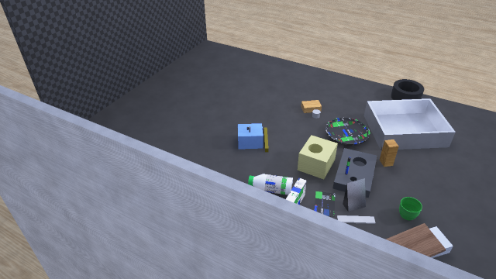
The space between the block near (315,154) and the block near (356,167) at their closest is 1.9 cm.
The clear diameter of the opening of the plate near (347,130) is 13.8 cm.
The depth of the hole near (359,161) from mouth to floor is 1.6 cm.
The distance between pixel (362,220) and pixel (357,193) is 7.2 cm.
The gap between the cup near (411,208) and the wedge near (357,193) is 8.6 cm.
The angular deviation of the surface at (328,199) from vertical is 90°.
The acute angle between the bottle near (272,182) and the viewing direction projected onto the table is 78°.
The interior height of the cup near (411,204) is 3.6 cm.
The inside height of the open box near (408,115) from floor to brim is 5.6 cm.
